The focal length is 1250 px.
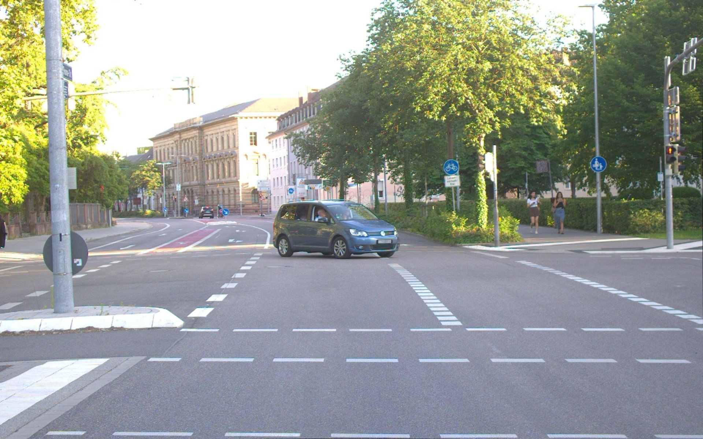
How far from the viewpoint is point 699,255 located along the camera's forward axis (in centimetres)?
3233

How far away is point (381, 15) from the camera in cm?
5233

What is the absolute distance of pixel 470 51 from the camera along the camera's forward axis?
3991cm

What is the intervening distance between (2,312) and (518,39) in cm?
2732

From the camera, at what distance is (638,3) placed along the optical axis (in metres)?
55.8

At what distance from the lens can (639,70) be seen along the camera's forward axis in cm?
4670

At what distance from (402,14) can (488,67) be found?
955 cm

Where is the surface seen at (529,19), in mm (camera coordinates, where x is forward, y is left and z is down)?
(43767, -6294, -6768)

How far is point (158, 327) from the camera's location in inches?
606

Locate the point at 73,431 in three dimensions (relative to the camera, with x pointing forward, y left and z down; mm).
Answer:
(8334, 1829, 1433)

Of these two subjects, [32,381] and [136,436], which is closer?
[136,436]

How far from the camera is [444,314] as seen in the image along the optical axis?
17237 millimetres

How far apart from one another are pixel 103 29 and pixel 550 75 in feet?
48.6

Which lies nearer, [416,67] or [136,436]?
[136,436]

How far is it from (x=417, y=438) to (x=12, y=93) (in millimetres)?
34067

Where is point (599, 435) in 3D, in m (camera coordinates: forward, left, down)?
(8.30, -1.65, 1.45)

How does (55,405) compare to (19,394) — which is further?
(19,394)

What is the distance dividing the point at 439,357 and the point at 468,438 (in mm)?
4293

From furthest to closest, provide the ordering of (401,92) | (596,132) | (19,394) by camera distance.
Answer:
(596,132), (401,92), (19,394)

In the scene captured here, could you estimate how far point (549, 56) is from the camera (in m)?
49.9

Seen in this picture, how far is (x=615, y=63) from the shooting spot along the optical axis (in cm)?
4818

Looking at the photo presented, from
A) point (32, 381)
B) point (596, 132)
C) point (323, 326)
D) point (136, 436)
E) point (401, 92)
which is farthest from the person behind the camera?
point (596, 132)

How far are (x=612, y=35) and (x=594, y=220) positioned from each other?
8.46 metres
